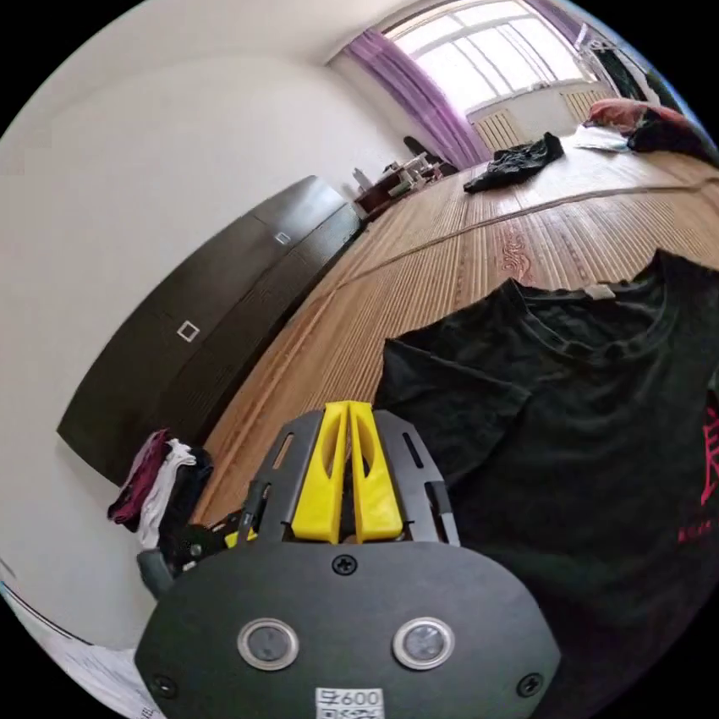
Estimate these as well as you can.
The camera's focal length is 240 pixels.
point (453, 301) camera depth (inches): 17
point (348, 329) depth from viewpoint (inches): 25
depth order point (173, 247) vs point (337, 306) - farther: point (173, 247)
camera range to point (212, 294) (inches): 43
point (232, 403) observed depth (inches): 39
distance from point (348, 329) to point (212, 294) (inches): 37
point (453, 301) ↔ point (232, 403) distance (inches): 39
